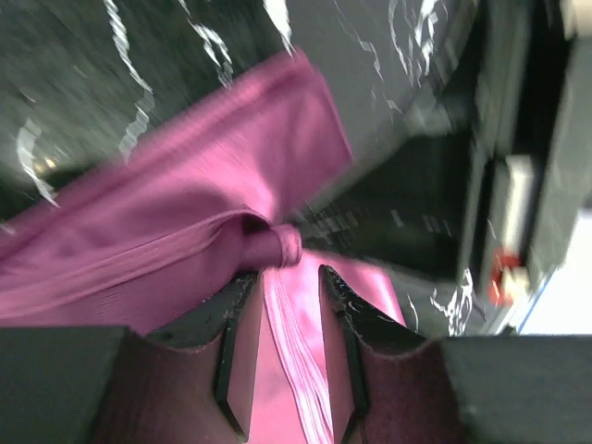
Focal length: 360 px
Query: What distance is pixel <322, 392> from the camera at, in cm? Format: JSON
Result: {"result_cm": 20.7}
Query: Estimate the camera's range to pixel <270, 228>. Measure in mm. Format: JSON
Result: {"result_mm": 158}
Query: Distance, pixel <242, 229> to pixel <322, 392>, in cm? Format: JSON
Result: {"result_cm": 11.6}
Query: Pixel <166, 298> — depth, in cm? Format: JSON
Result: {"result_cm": 13.4}
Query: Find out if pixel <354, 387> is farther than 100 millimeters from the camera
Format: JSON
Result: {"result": false}
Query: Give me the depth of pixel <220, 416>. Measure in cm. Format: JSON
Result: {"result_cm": 6.8}
